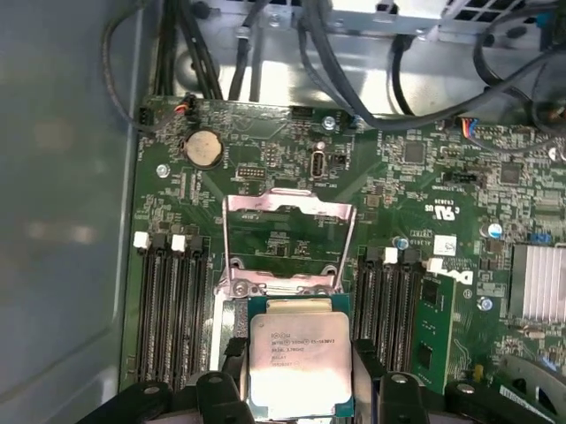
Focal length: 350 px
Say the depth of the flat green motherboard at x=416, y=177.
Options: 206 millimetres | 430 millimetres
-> 206 millimetres
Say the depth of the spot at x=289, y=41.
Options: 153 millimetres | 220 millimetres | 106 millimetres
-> 220 millimetres
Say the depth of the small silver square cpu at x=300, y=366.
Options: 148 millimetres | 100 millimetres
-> 148 millimetres
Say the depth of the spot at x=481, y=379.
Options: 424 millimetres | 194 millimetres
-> 194 millimetres
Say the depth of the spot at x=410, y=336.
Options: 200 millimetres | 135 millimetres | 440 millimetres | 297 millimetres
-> 200 millimetres
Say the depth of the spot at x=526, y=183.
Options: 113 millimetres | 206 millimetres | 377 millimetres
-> 206 millimetres
